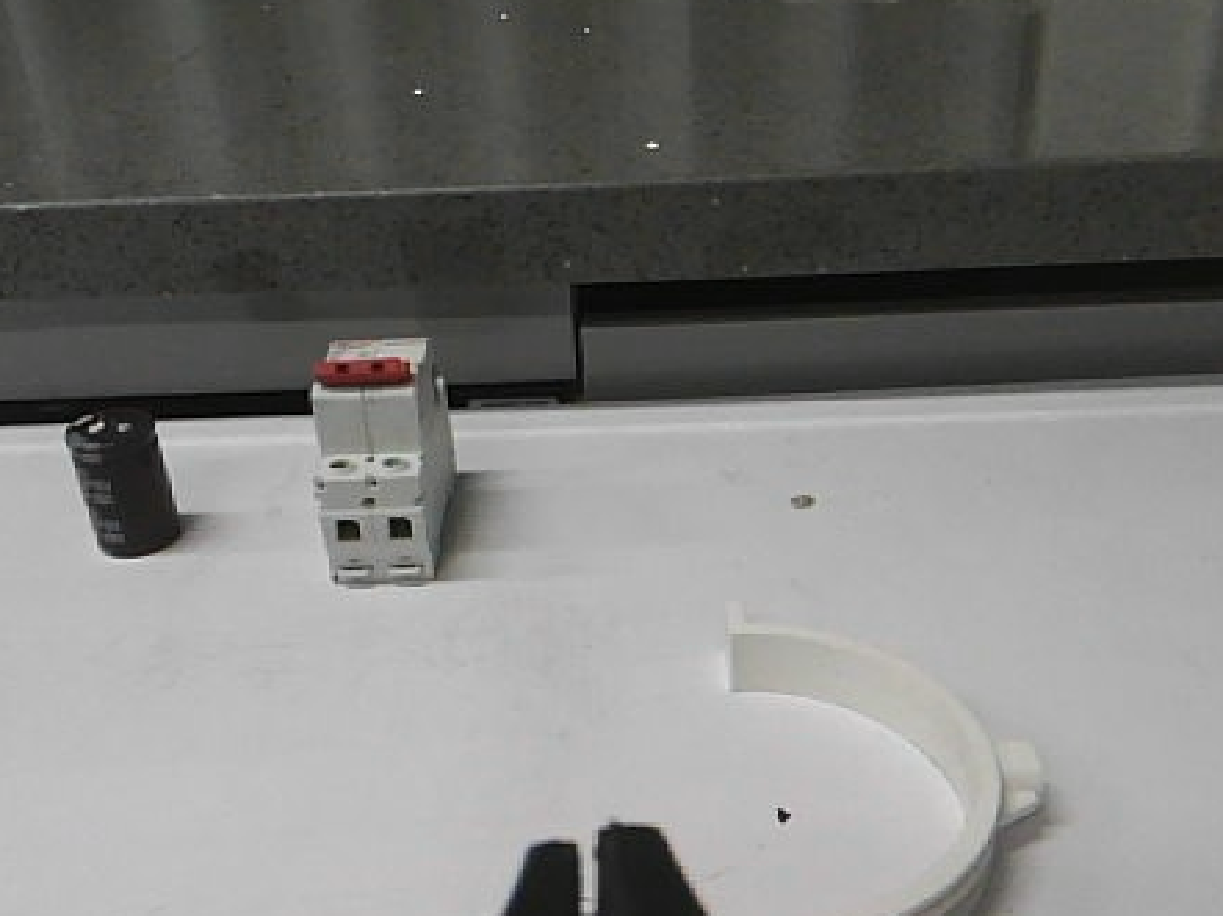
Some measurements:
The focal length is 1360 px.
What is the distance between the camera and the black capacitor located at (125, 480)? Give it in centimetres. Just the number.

47.5

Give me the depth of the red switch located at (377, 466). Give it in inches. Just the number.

17.7

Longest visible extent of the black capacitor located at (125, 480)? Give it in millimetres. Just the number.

53

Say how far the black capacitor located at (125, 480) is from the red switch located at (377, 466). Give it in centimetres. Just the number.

9.5

